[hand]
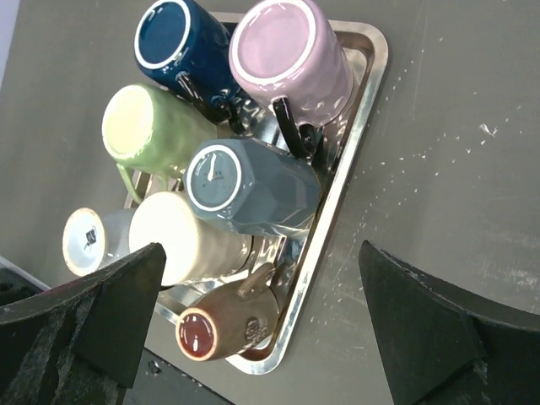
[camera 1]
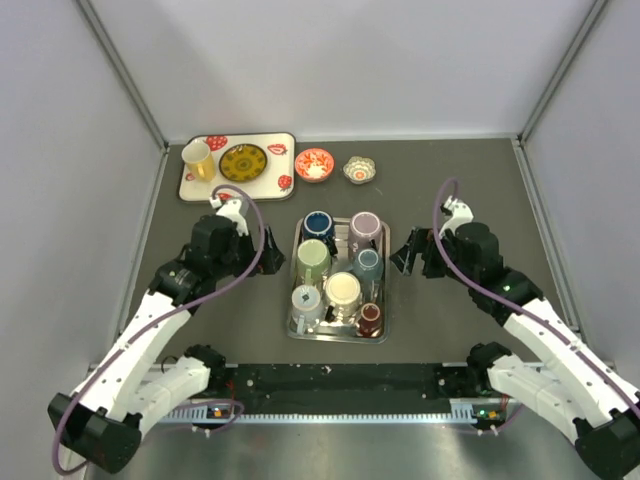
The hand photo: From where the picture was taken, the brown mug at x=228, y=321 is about 26.6 centimeters away.
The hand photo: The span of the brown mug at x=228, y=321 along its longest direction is 9.6 centimeters.
